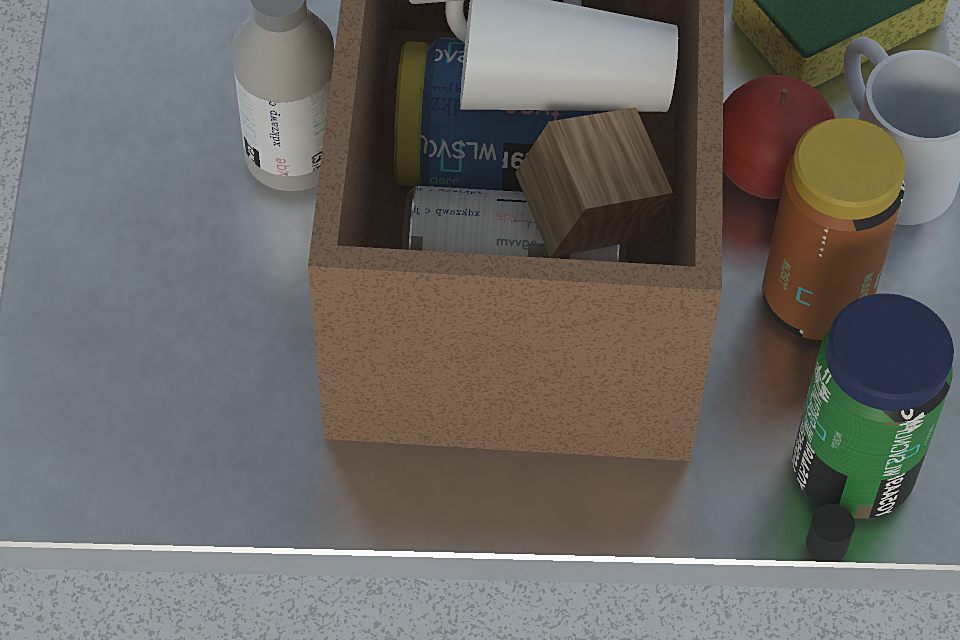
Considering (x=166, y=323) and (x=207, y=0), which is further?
(x=207, y=0)

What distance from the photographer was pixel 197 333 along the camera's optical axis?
50.81 inches

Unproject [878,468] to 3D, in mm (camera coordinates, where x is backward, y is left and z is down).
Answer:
(-1179, -204, 76)

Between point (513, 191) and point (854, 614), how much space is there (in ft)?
2.741

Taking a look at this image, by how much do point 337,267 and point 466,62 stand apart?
19.4cm

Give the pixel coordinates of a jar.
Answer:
(873, 404)

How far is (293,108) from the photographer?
4.193 feet

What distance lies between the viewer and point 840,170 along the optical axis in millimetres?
1192

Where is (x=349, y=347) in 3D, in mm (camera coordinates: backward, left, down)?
(-1173, 67, 14)

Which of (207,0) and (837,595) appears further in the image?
(837,595)

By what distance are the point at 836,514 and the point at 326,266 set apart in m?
0.306

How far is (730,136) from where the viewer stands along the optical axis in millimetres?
1306

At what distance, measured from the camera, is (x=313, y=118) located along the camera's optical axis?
129.3 centimetres

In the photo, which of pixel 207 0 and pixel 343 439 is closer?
pixel 343 439

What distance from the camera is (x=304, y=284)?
4.294ft

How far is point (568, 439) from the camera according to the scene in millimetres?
1238

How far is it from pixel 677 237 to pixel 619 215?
0.253ft

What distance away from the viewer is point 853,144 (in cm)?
120.1
